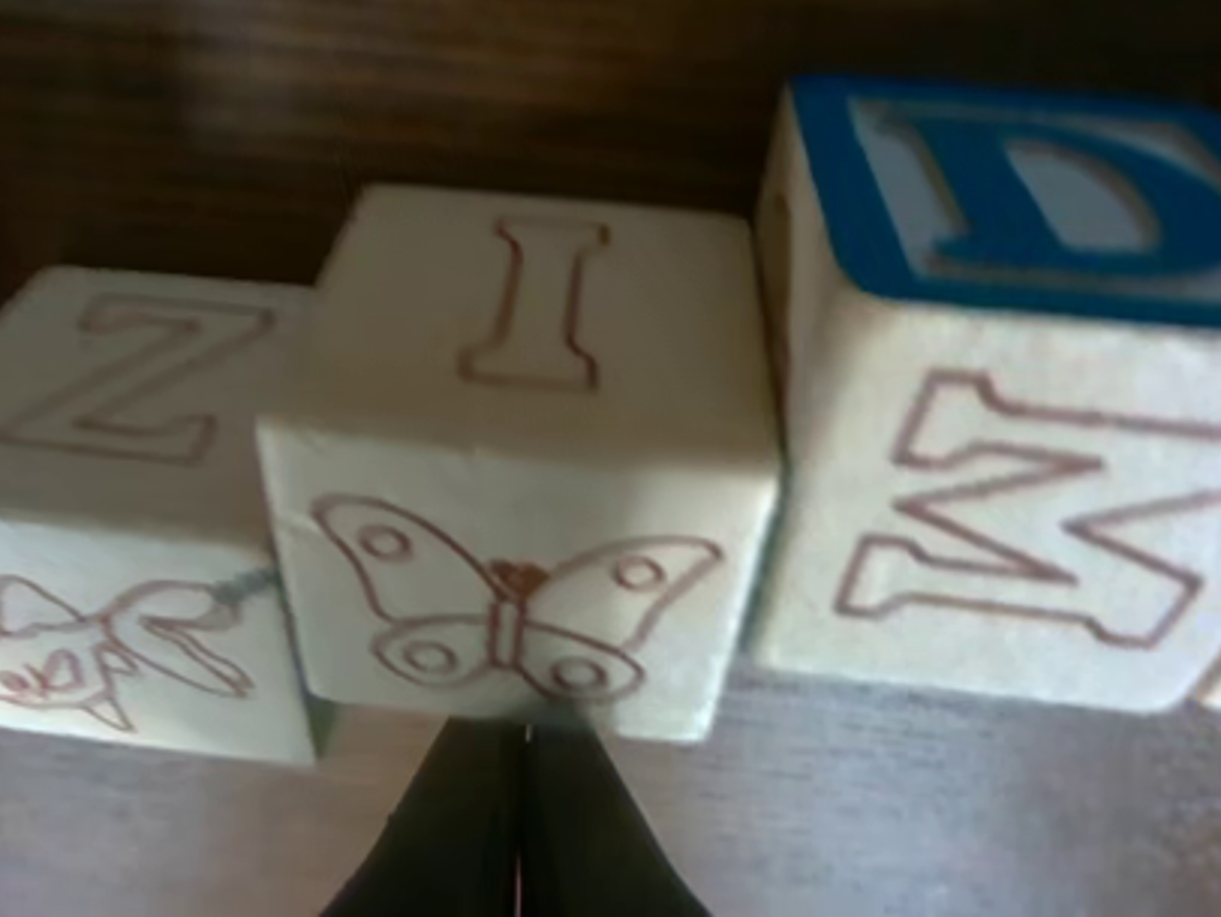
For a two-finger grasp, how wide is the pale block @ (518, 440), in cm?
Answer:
3.0 centimeters
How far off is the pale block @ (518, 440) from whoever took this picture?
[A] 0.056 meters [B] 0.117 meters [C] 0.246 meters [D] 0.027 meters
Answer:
[A]
